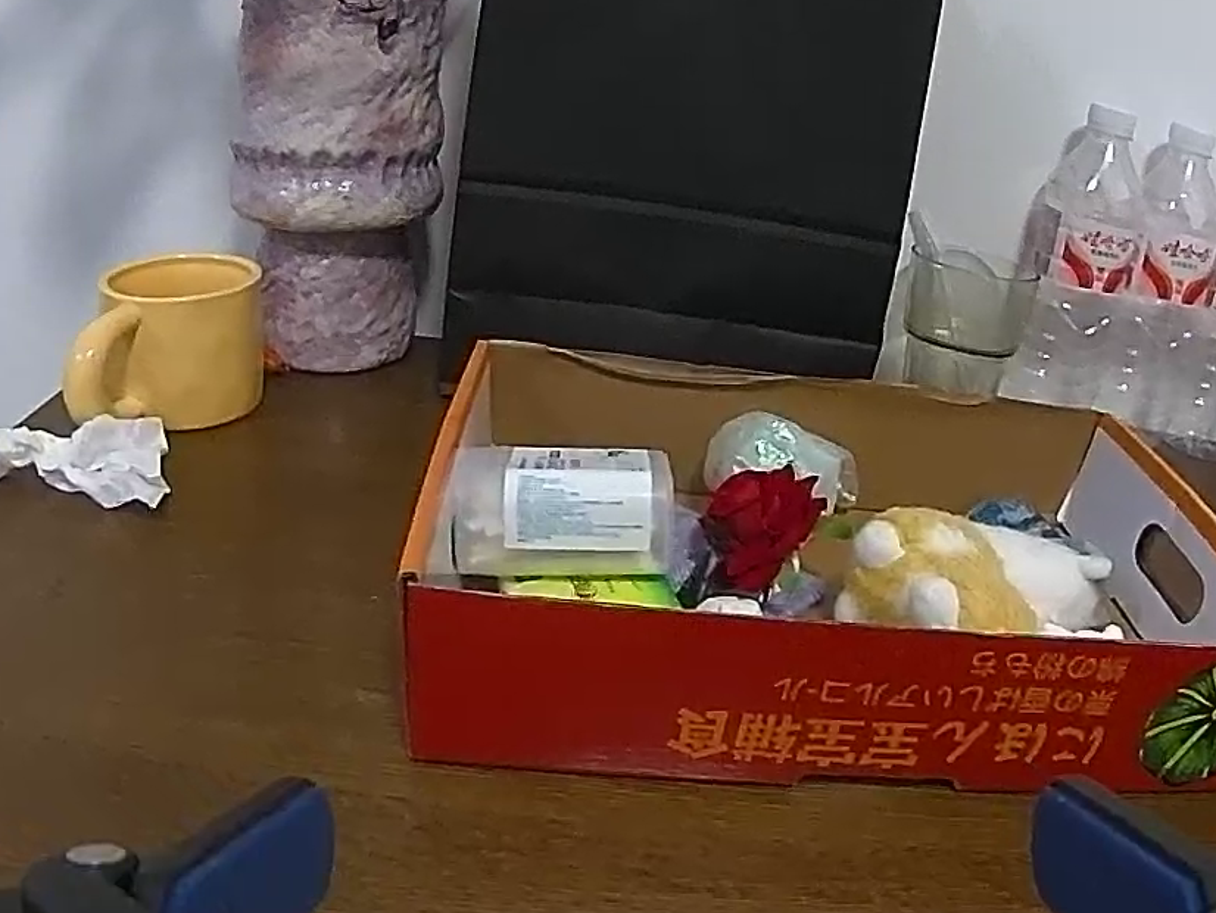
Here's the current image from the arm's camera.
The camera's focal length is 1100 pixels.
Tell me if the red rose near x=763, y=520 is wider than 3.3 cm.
Yep

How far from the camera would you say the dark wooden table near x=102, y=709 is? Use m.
Around 0.357 m

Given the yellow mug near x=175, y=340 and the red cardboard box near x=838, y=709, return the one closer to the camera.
The red cardboard box

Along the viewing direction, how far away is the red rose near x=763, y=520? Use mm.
Around 451 mm

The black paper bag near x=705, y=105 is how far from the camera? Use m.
Around 0.581 m

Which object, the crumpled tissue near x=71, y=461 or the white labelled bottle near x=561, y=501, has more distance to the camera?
The crumpled tissue

